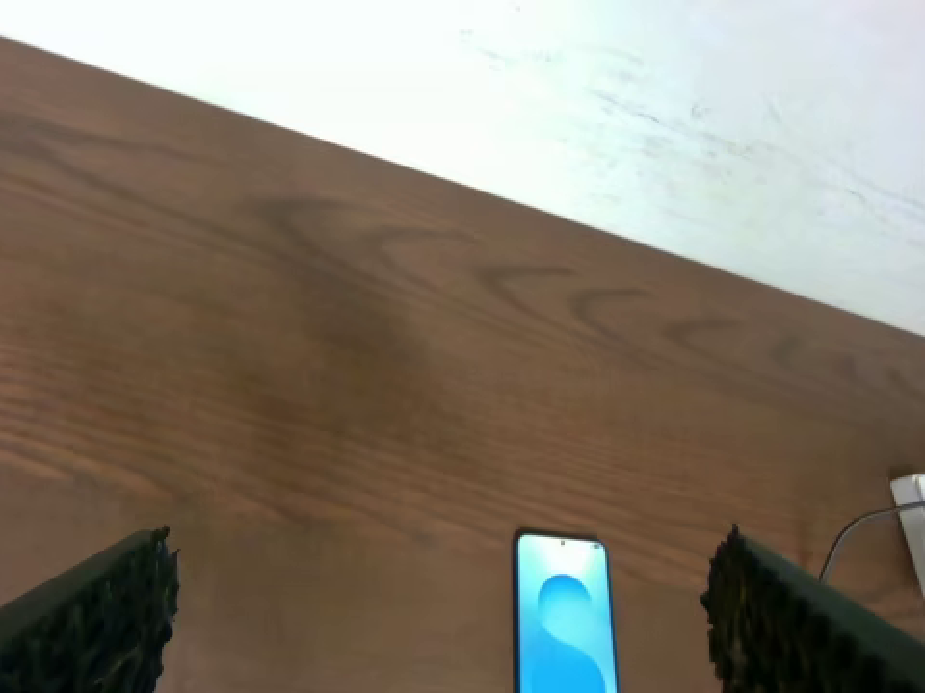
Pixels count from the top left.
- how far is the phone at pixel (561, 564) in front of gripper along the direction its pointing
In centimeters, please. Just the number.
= 27.0
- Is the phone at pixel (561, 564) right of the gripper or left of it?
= right
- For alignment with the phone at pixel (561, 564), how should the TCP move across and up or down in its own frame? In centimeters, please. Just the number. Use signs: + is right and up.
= (8.3, -27.2)
